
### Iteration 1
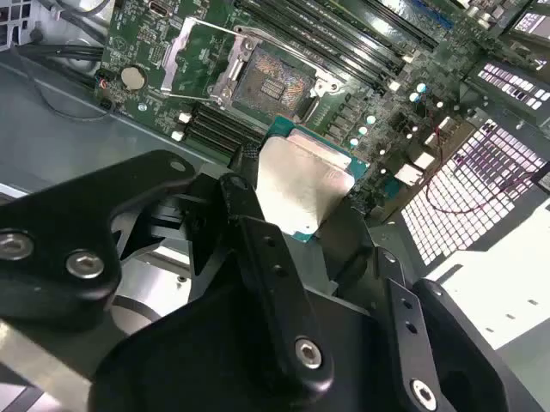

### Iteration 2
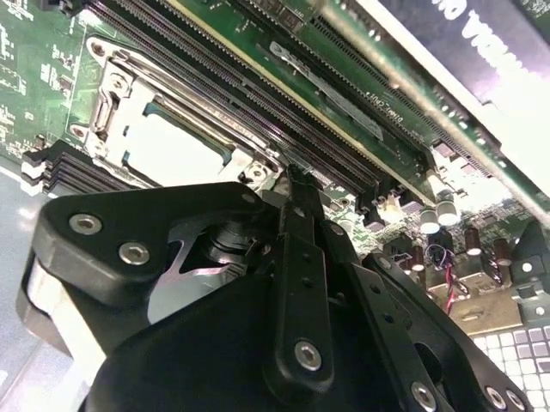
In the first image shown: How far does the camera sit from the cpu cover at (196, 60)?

roughly 0.293 m


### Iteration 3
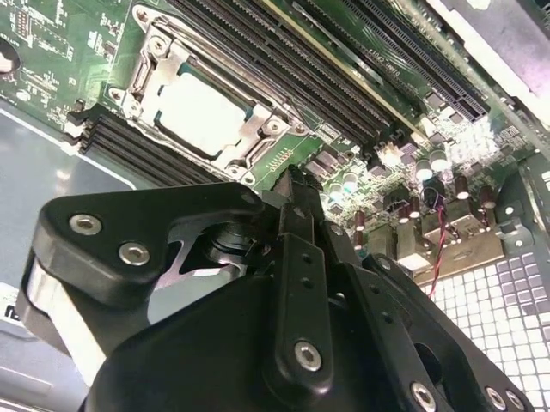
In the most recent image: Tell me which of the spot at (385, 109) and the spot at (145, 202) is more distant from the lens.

the spot at (385, 109)

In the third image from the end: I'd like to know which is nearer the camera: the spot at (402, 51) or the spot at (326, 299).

the spot at (326, 299)

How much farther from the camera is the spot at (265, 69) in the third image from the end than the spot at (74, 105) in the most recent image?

0.079 m

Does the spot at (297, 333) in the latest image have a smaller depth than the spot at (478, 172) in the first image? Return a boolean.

true

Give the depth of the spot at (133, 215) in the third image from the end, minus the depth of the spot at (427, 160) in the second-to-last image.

-0.040 m

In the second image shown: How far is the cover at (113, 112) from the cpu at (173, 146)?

roughly 0.030 m

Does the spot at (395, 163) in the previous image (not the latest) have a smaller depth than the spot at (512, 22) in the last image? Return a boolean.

false

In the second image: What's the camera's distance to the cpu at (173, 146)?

roughly 0.155 m

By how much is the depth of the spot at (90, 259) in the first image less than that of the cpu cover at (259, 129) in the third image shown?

0.126 m

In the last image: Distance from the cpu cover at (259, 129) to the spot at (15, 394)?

roughly 0.179 m

